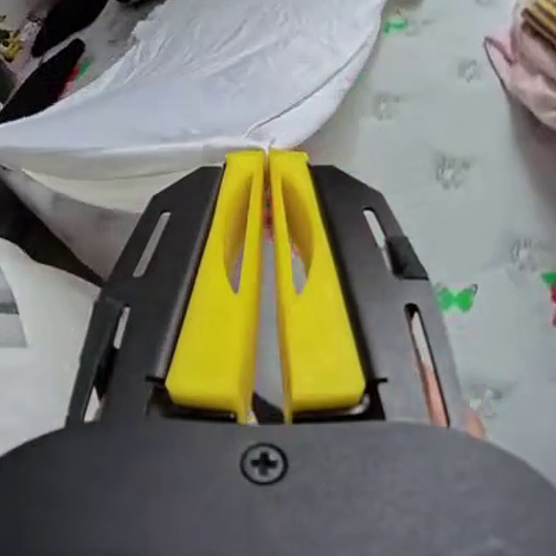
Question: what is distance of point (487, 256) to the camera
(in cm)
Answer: 34.3 cm

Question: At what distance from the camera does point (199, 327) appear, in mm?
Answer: 74 mm

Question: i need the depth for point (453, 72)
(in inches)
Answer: 15.6 in

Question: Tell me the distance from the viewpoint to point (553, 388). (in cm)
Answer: 29.1 cm

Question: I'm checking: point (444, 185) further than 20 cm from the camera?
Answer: Yes

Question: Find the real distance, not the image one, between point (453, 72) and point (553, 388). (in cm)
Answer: 35.6 cm

